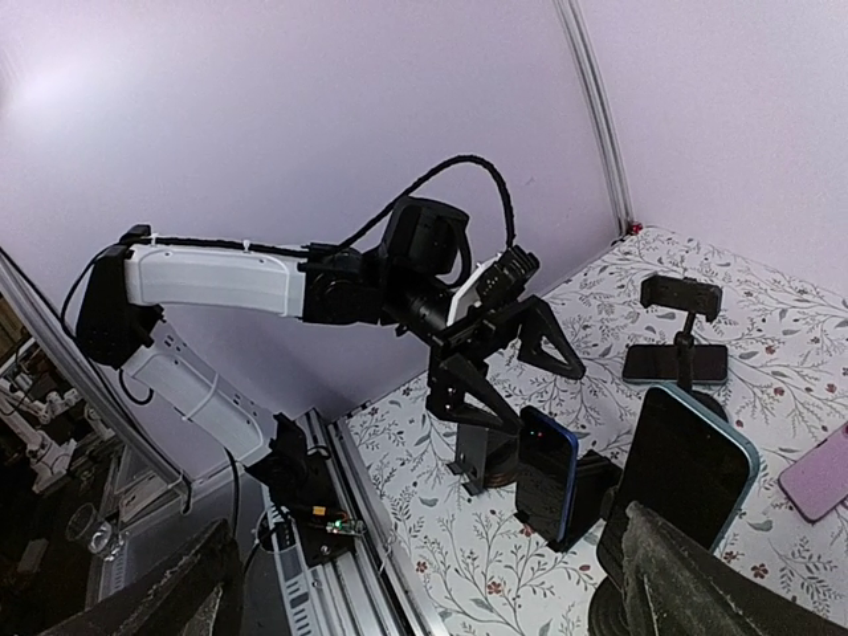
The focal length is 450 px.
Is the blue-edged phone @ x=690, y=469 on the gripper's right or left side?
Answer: Right.
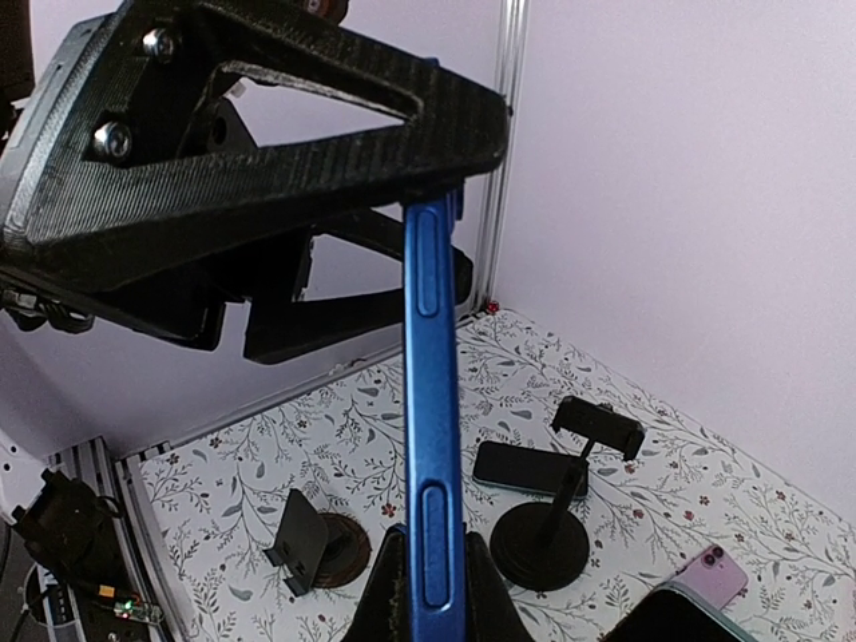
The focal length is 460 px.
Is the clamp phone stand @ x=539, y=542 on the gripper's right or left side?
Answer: Right.
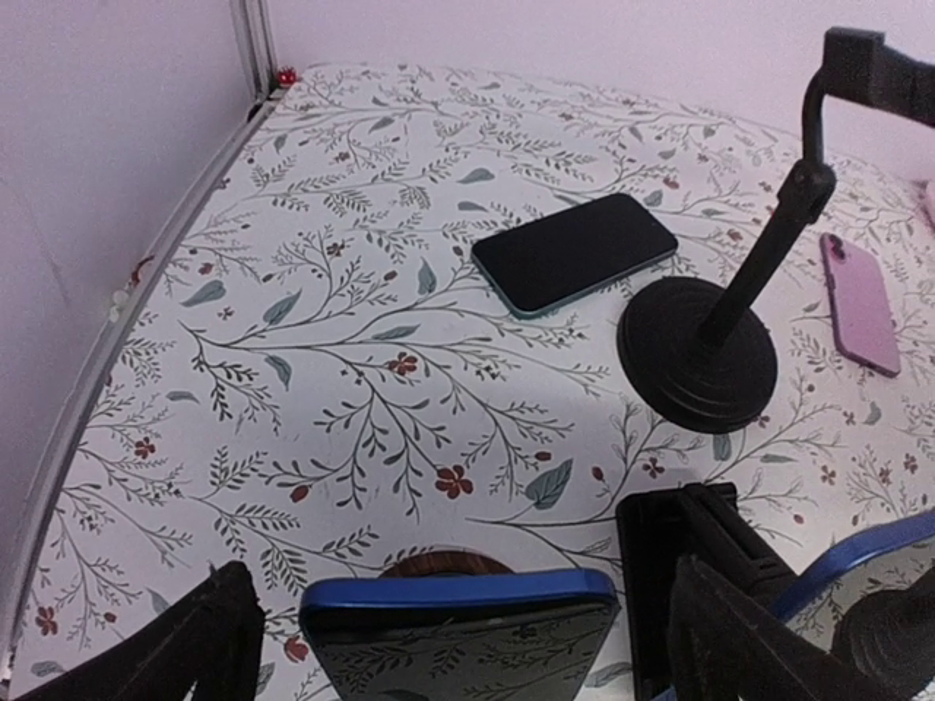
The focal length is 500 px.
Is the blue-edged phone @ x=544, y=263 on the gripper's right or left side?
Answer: Right.
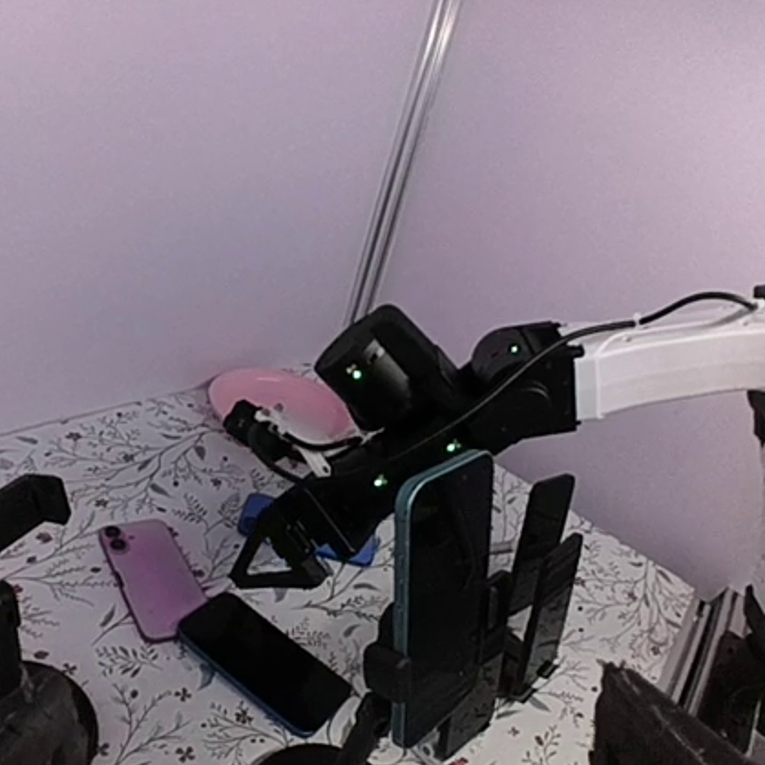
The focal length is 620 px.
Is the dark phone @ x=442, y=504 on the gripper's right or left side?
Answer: Right.
